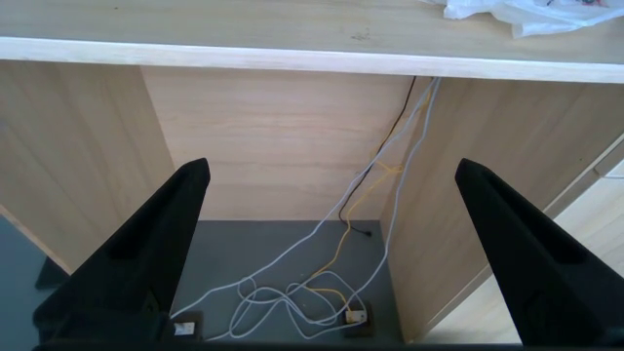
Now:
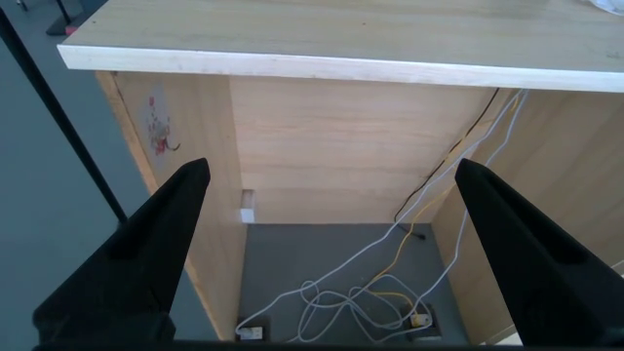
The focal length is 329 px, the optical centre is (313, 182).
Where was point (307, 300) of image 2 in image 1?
[243, 296]
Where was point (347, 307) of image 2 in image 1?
[282, 303]
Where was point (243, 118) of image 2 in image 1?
[164, 113]
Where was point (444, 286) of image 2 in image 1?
[382, 282]
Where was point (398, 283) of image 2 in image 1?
[337, 279]
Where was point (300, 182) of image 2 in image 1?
[237, 178]
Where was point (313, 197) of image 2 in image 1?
[253, 193]
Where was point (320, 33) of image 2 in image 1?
[23, 11]
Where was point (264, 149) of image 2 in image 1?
[193, 144]
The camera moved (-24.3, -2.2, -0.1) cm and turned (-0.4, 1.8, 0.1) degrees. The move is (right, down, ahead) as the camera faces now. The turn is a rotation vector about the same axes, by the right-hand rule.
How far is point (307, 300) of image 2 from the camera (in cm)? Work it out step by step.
Match in image 1: (243, 296)
Lens distortion: small
With the camera's turn undone = (243, 296) rotated by (0.4, -1.8, -0.1) degrees = (233, 294)
Disparity in x = 233 - 307 = -74 px
Pixels from centre = 233 - 313 = -80 px
Depth = (focal length * move right - pixels from centre * move ahead) / disparity = (329 * (-24.3) - (-80) * (-0.1)) / (-74) = (-7994.7 - 8) / (-74) = -8002.7 / (-74) = 108.1 cm
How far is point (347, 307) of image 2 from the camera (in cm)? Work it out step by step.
Match in image 1: (282, 303)
Lens distortion: small
With the camera's turn undone = (282, 303) rotated by (0.4, -1.8, -0.1) degrees = (272, 301)
Disparity in x = 272 - 347 = -75 px
Pixels from centre = 272 - 313 = -41 px
Depth = (focal length * move right - pixels from centre * move ahead) / disparity = (329 * (-24.3) - (-41) * (-0.1)) / (-75) = (-7994.7 - 4.1) / (-75) = -7998.8 / (-75) = 106.7 cm
